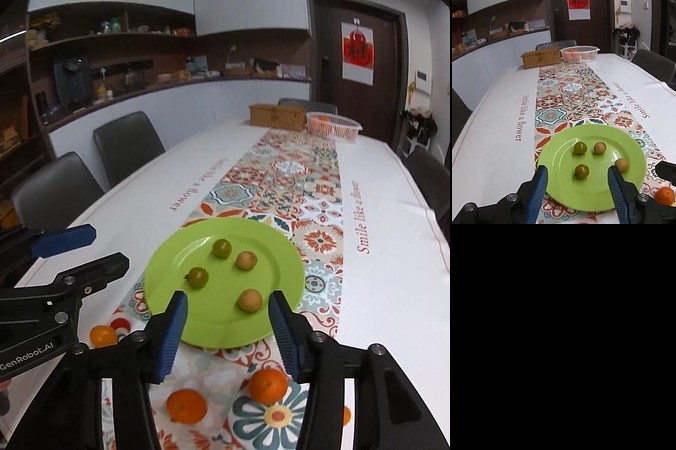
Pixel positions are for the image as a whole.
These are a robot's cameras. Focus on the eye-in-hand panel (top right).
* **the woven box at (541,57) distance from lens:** 95.5 cm
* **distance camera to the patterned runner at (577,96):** 55.8 cm
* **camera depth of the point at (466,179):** 29.4 cm
